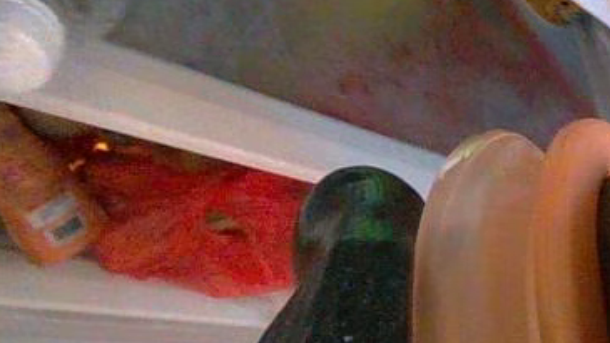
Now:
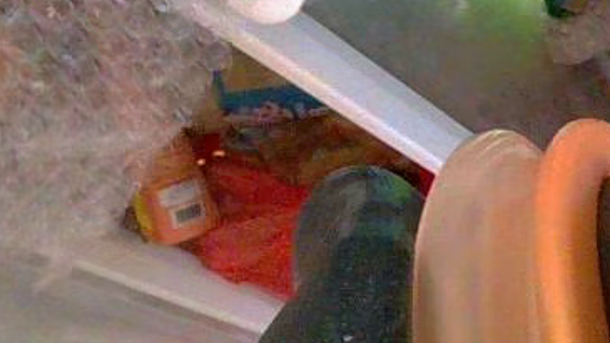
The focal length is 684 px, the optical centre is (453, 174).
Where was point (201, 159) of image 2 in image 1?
[78, 160]
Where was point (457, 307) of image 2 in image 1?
moved
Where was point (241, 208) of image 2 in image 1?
[130, 206]
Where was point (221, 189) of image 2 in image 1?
[104, 190]
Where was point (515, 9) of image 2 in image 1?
out of view
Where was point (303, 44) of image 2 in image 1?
[100, 79]
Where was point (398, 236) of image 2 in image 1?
on the gripper
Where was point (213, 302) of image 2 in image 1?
[122, 303]
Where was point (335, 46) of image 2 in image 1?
[146, 65]
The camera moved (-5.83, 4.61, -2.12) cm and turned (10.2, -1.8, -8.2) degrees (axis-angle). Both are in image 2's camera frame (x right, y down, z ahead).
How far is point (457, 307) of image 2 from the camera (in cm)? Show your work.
In image 1: it moved, so can't triangulate
Estimated depth ≈ 7.8 cm
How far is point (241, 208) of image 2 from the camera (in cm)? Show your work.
In image 1: (130, 206)
Lens distortion: small
With the camera's turn undone = (130, 206) rotated by (-10.2, 1.8, 8.2) degrees = (140, 283)
Shift in x = 140 - 241 = -101 px
Pixels from centre = 140 - 453 = -313 px
Depth = (focal length × move right - pixels from centre × move ahead) / shift = (684 × (-5.83) - (-313) × (-2.12)) / (-101) = (-3987.72 - 663.56) / (-101) = -4651.28 / (-101) = 46.1 cm
